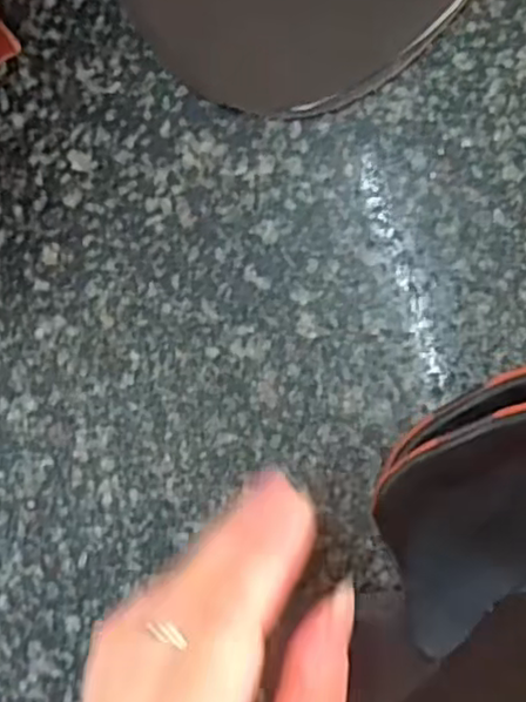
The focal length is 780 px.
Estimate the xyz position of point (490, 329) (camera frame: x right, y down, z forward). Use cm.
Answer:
(8.1, -0.8, 27.0)

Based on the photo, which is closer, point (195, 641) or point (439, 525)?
point (195, 641)

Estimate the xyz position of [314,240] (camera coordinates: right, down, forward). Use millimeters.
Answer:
(20, -41, 292)

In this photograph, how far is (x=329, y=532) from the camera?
0.28 meters

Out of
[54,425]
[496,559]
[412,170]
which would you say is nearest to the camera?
[496,559]

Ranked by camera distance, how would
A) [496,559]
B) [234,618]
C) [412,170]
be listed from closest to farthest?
[234,618], [496,559], [412,170]

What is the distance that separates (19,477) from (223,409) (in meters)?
0.09

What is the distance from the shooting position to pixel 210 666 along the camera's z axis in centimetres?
19.9

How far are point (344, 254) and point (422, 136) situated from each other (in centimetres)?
5.2

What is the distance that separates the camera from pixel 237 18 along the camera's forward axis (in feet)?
0.98

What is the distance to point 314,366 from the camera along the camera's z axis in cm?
28.7

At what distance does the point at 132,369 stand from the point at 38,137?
0.332 ft

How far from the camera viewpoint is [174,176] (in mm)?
309

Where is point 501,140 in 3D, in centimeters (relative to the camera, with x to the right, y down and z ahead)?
(8.7, -7.6, 27.6)

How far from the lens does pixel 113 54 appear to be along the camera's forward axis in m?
0.32

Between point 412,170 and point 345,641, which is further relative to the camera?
point 412,170

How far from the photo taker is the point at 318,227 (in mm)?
291

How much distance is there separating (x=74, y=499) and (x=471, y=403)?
0.15 m

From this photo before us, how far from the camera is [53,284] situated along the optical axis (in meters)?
0.32

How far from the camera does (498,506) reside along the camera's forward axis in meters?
0.25

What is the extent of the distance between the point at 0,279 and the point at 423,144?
0.567ft

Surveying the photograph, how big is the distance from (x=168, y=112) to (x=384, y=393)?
13.8 centimetres
